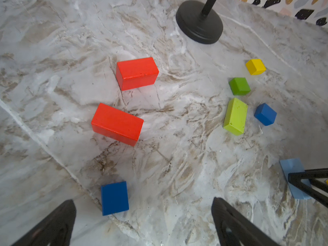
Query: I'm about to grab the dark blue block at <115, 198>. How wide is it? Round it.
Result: 3 centimeters
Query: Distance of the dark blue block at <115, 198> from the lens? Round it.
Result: 16 centimeters
